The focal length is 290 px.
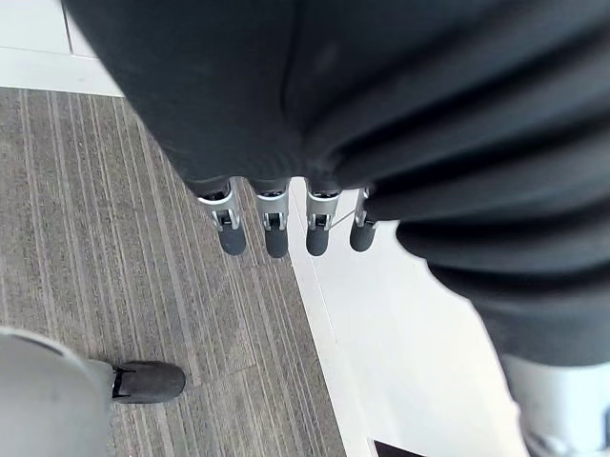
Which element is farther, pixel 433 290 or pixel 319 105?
pixel 433 290

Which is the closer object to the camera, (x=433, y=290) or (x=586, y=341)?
(x=586, y=341)

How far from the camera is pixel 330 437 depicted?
63.3 centimetres

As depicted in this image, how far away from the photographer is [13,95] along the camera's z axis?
538 mm

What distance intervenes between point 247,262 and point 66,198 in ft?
1.161

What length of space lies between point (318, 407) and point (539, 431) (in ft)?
2.120

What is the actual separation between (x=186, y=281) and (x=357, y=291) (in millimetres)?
346

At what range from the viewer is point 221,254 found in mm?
638

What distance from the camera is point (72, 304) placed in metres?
0.490

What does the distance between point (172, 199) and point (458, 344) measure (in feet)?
1.949

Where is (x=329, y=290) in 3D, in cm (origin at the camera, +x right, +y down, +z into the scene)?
(3.7, 12.2, 63.9)

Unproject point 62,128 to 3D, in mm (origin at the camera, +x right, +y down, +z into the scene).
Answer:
(-486, -209, 561)

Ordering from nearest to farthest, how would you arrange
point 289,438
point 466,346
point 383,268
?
point 466,346, point 383,268, point 289,438

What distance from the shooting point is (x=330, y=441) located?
2.068 ft

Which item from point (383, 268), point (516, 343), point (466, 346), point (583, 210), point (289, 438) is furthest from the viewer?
point (289, 438)

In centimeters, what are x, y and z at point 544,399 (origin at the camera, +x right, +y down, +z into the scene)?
(6.4, 4.5, 7.8)

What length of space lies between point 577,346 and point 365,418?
0.658m

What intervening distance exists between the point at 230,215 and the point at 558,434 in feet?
0.447

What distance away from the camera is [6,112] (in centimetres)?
52.4

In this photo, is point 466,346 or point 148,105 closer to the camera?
point 148,105

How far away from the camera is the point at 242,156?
3.08 inches

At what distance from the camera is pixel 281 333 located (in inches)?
25.66

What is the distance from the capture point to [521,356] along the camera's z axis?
0.077 metres
